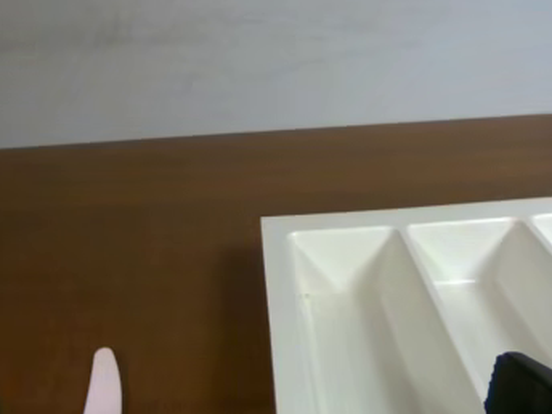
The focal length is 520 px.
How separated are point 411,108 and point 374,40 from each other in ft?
0.308

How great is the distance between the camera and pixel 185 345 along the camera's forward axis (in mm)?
333

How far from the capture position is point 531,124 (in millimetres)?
604

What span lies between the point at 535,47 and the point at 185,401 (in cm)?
53.0

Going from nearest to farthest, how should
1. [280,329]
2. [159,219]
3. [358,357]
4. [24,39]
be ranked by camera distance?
1. [280,329]
2. [358,357]
3. [159,219]
4. [24,39]

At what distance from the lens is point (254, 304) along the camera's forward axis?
365 mm

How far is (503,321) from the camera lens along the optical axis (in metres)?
0.343

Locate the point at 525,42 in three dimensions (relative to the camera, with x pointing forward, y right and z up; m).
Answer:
(0.584, 0.274, 0.181)

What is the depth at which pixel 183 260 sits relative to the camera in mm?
410

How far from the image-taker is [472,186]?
490 mm

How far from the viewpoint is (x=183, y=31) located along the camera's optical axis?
555mm

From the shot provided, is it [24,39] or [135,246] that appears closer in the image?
[135,246]

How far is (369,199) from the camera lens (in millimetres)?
478

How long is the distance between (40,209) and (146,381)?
0.254 m

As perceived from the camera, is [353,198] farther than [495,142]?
No

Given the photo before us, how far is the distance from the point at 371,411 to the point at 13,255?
31.2 cm

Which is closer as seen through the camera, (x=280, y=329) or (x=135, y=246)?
(x=280, y=329)

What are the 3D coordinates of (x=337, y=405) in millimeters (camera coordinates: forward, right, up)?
(295, 34, -111)

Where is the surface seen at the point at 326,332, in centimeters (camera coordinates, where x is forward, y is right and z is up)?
(34.1, 3.2, -8.1)

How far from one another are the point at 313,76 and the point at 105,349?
383 mm

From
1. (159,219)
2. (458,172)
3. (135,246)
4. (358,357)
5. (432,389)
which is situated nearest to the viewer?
(432,389)

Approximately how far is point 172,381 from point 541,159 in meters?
0.421

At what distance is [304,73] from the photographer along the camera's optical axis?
23.11 inches
